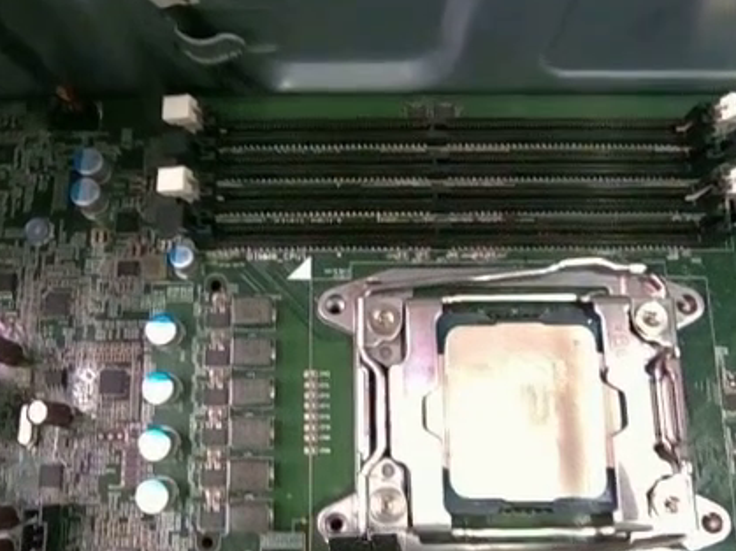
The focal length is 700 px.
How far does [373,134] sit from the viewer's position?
196mm

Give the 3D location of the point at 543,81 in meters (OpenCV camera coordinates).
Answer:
(0.050, -0.055, 0.202)

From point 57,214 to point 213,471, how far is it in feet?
0.27

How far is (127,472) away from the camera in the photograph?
0.17m

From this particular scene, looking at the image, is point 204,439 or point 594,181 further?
point 594,181

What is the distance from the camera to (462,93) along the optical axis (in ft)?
0.67

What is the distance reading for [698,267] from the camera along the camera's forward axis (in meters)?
0.20

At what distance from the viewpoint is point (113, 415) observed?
0.577 ft

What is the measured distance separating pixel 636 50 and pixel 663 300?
0.07 m

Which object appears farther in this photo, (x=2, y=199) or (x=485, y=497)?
(x=2, y=199)

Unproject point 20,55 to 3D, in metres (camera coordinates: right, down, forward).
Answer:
(-0.085, -0.054, 0.165)

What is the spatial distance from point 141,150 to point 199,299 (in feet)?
0.16

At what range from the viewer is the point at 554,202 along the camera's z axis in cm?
19.4

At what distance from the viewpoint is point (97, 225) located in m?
0.19

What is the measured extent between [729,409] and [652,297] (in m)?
0.04

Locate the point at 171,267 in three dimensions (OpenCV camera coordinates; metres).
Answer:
(-0.053, -0.002, 0.187)

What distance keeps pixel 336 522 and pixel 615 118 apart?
0.443 feet

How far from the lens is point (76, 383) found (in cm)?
17.7

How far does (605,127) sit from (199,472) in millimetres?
145

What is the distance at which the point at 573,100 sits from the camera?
204mm
